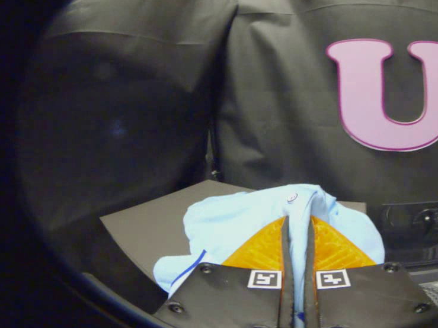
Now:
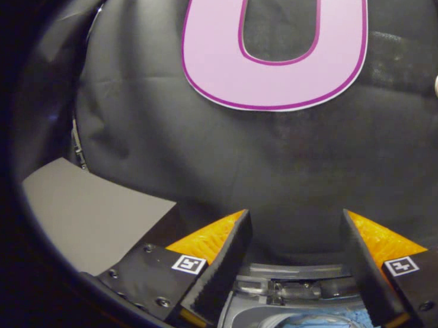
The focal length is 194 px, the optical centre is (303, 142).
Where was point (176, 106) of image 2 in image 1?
[336, 146]
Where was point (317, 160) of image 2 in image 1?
[422, 179]
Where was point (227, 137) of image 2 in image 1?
[372, 167]
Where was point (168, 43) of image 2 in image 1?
[324, 101]
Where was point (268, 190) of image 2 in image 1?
[392, 199]
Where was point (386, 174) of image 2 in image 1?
out of view
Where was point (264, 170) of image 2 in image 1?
[392, 186]
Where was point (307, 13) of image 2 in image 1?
[418, 92]
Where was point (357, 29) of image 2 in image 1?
out of view
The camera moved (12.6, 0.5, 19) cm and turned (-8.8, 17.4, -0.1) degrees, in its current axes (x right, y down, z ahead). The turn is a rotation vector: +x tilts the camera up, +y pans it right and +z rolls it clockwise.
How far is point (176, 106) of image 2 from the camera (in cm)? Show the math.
In image 1: (336, 146)
Lens distortion: too large to triangulate
Estimated depth ≈ 23.4 cm
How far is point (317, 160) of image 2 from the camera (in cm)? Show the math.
In image 1: (422, 179)
Lens distortion: too large to triangulate
Estimated depth ≈ 26.0 cm
